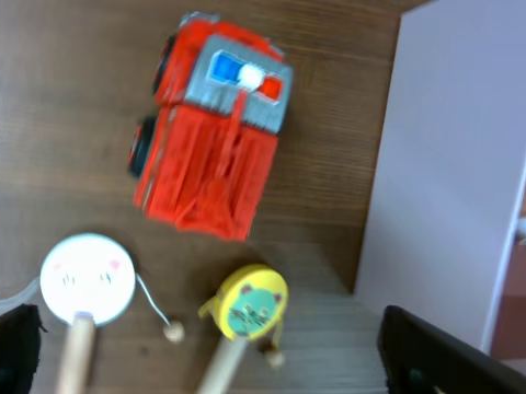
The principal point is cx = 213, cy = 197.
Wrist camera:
Prompt: Could you estimate how far the red toy truck is from the gripper's fingertips in each direction? Please give signed x, y, z in cm, where the axes are x right, y down, z forward.
Response: (-0.3, -5.3, 4.6)

Prompt: Using camera axes x right, y down, z forward, what displacement in cm would take the gripper's fingertips to the yellow cat-face rattle drum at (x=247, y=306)?
Response: (2.2, 3.1, 11.7)

